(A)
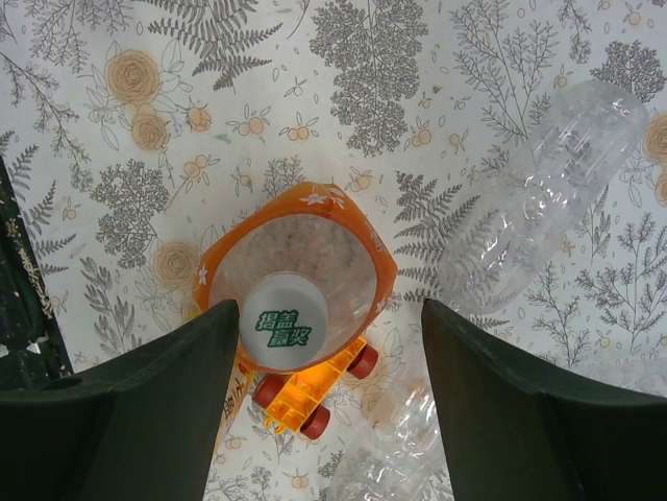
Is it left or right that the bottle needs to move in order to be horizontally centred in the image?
left
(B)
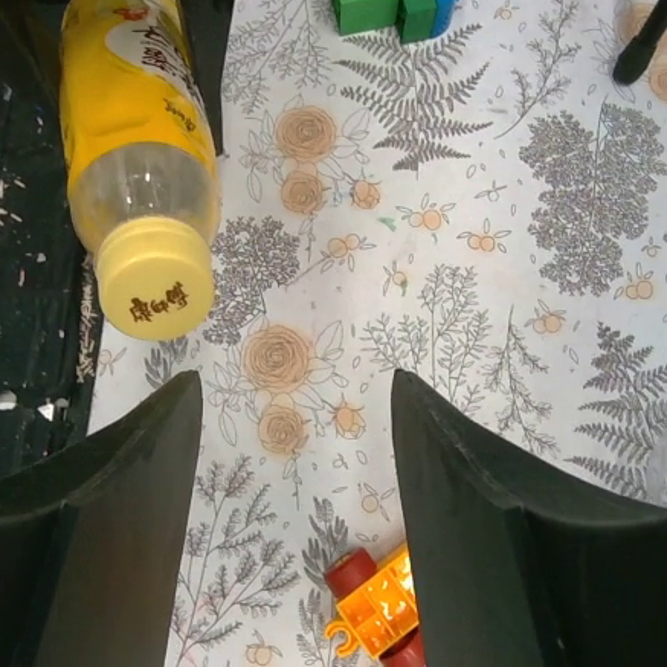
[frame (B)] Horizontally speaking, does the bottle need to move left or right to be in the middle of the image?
right
